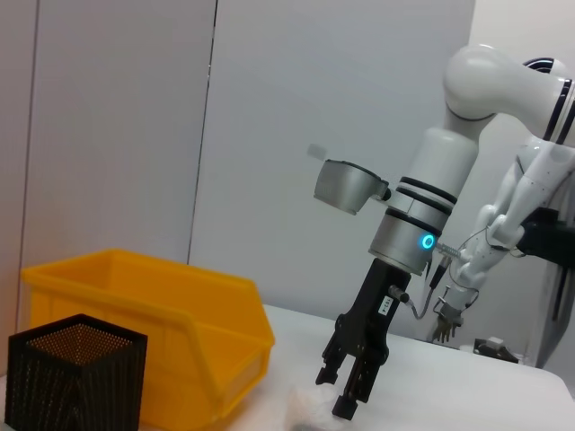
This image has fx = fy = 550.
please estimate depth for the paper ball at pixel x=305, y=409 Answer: About 520 mm
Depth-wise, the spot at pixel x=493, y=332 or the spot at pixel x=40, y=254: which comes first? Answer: The spot at pixel x=40, y=254
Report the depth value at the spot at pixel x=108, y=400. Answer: About 401 mm
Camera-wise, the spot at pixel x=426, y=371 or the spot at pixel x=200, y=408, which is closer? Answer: The spot at pixel x=200, y=408
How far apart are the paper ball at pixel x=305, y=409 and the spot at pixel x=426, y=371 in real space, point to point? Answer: About 263 mm
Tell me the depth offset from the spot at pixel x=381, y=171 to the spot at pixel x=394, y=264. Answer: About -356 mm
